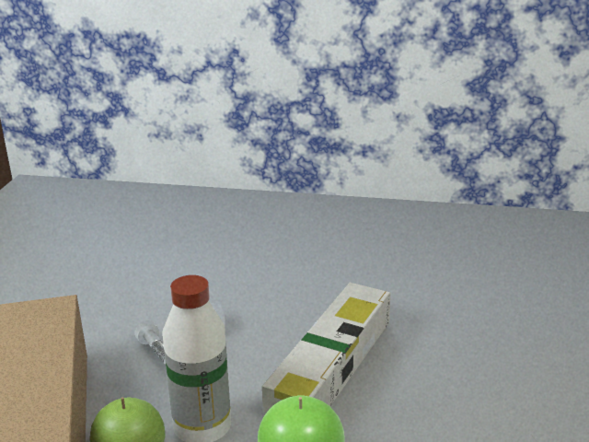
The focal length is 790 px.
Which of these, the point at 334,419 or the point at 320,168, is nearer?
the point at 334,419

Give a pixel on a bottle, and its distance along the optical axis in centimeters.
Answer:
(196, 363), 63.0 centimeters

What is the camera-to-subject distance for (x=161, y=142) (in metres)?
1.107

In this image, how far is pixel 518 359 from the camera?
30.07 inches

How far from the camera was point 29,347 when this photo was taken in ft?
2.208

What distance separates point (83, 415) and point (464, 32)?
0.622 meters

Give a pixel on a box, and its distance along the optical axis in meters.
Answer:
(331,347), 0.723 meters

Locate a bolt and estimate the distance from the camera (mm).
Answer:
(150, 337), 778 mm

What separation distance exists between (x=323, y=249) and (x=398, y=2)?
31.2 cm

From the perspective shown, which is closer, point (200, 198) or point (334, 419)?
point (334, 419)

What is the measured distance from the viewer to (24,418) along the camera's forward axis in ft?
1.950

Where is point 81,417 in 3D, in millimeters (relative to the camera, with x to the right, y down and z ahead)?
(-179, 165, 664)

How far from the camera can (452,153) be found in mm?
1035

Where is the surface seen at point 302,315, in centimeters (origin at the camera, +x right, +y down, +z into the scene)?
(0.8, 10.0, 83.6)

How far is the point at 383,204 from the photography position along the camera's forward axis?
1.065 meters

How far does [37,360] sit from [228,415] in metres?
0.167

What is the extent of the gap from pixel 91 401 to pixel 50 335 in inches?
3.03

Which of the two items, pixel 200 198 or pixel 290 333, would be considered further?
pixel 200 198

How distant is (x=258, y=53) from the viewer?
40.24 inches

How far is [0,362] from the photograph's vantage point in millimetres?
656
